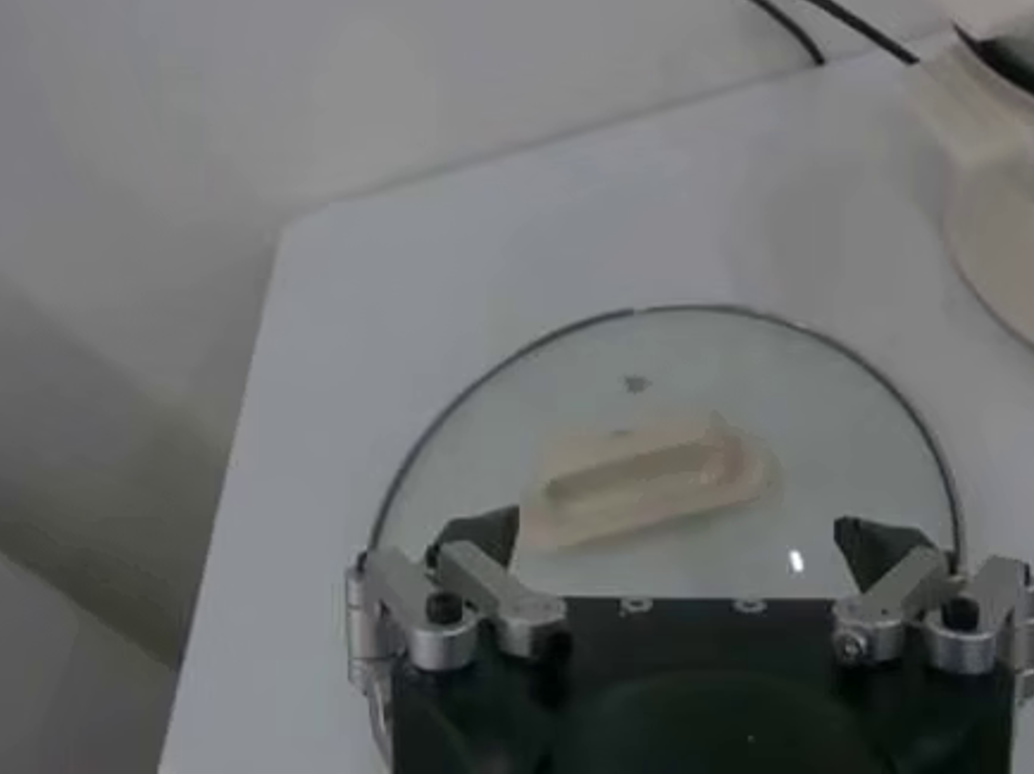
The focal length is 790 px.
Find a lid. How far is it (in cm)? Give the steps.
Location: (673, 377)
Endpoints: (413, 452), (937, 452)
Span in the image = 937 - 413 = 524 px
Real span ≈ 26.6 cm
Distance from the camera = focal length × real span / span in the image = 790 × 26.6 / 524 = 40.1 cm
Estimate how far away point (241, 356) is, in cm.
67.5
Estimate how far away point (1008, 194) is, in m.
0.357
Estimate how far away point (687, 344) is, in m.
0.437
